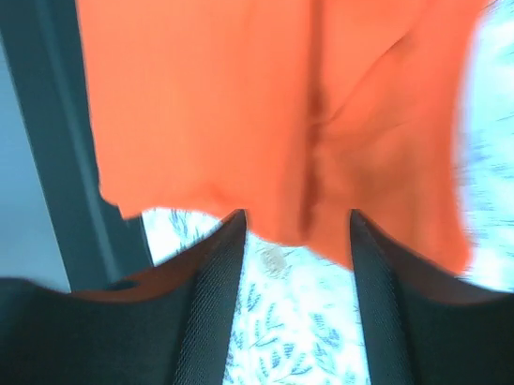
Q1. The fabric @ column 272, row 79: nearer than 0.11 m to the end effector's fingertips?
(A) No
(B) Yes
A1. (B)

